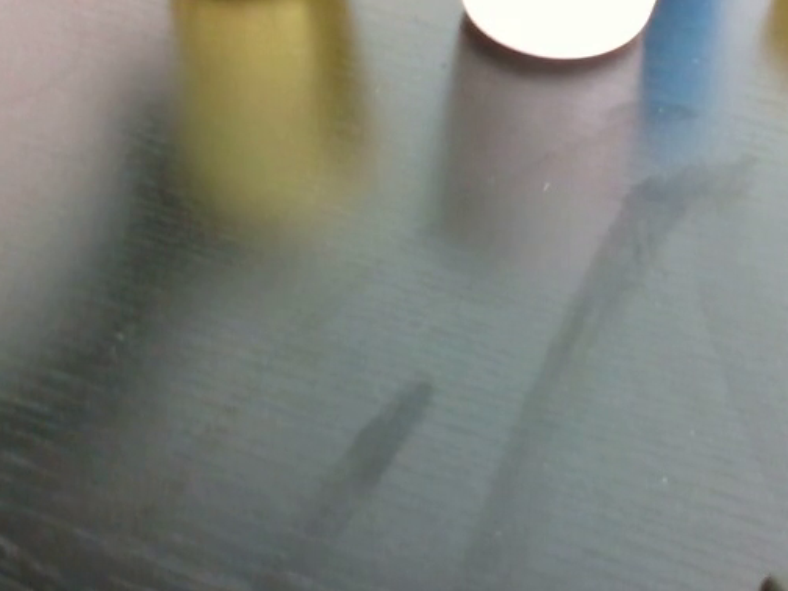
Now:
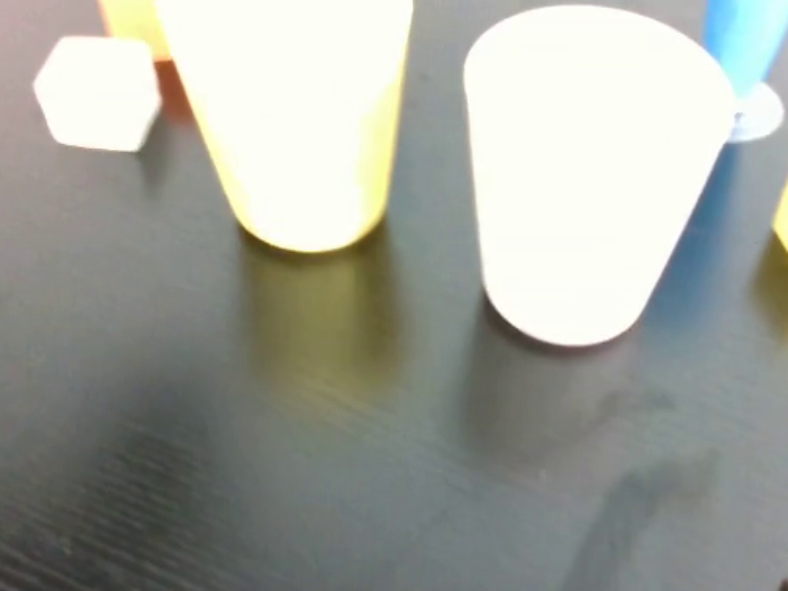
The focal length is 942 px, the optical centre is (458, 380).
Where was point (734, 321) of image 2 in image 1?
[753, 34]
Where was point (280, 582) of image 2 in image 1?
[238, 298]
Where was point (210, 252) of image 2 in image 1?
out of view
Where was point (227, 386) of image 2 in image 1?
[163, 113]
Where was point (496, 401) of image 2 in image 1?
[485, 117]
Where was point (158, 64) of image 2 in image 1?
out of view
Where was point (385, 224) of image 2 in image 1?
out of view
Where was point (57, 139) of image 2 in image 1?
out of view
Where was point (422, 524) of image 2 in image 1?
[407, 237]
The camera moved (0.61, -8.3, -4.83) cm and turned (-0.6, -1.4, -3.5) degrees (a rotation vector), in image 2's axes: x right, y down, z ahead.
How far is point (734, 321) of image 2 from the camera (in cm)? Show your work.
Match in image 1: (753, 34)
Lens distortion: small
Corrected for the turn = (753, 34) rotated by (0.6, 1.4, 3.5) degrees = (801, 39)
Parallax in y = 39 - 321 = -282 px
Pixels from centre = 39 - 380 = -341 px
Depth = (focal length · move down - pixels from centre · move ahead) / parallax = (942 · (-8.3) - (-341) · (-4.83)) / (-282) = (-7818.6 - 1647.03) / (-282) = -9465.63 / (-282) = 33.6 cm
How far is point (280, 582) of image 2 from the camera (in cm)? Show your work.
Match in image 1: (238, 298)
Lens distortion: small
Corrected for the turn = (238, 298) rotated by (0.6, 1.4, 3.5) degrees = (268, 276)
Parallax in y = 276 - 582 = -306 px
Pixels from centre = 276 - 380 = -104 px
Depth = (focal length · move down - pixels from centre · move ahead) / parallax = (942 · (-8.3) - (-104) · (-4.83)) / (-306) = (-7818.6 - 502.32) / (-306) = -8320.92 / (-306) = 27.2 cm
